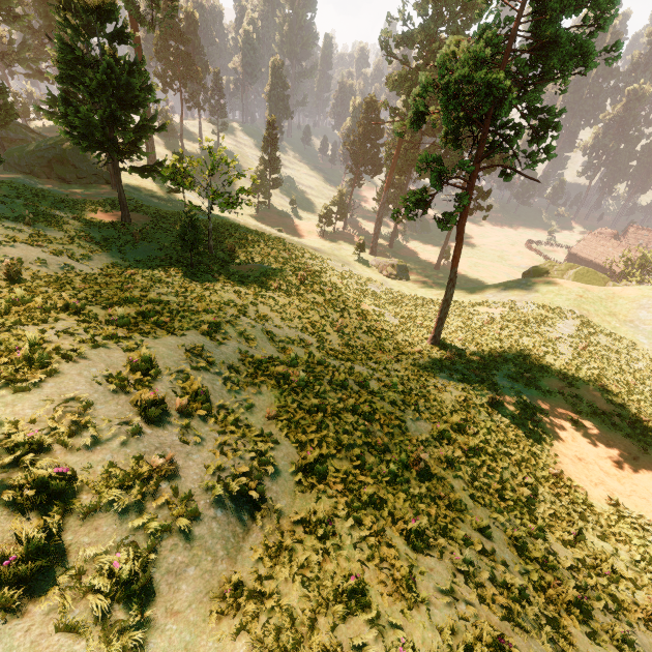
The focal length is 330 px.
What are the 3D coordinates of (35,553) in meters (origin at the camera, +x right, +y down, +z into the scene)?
(-3.57, 2.79, 4.04)

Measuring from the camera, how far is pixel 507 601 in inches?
254

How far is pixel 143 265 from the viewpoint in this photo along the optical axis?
65.1 feet

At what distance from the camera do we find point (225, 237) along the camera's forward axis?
2846cm

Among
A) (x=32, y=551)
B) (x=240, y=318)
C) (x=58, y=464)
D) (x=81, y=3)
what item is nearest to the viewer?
(x=32, y=551)

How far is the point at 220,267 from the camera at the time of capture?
2244cm

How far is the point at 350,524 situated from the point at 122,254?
20381mm

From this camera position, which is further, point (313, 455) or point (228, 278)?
point (228, 278)

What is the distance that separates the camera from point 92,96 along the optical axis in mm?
20700

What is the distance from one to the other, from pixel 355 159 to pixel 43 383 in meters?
67.0

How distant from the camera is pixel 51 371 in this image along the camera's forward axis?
20.9 ft

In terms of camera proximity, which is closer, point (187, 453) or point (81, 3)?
point (187, 453)

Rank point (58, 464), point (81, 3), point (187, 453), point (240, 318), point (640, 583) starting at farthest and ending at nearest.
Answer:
1. point (81, 3)
2. point (240, 318)
3. point (640, 583)
4. point (187, 453)
5. point (58, 464)

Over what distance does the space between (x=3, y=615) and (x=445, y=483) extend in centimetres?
938

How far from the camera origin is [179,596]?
4613 mm

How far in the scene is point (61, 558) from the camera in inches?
166

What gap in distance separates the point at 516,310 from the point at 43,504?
36424 mm

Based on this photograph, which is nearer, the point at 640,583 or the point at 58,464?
the point at 58,464

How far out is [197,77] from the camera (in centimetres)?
5865

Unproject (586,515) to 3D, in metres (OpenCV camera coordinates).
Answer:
(8.93, 6.52, 11.36)

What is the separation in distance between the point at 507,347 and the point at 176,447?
74.8ft

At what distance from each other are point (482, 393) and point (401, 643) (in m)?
13.5

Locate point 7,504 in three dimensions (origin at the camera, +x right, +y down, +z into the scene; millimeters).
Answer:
(-4198, 2355, 4338)
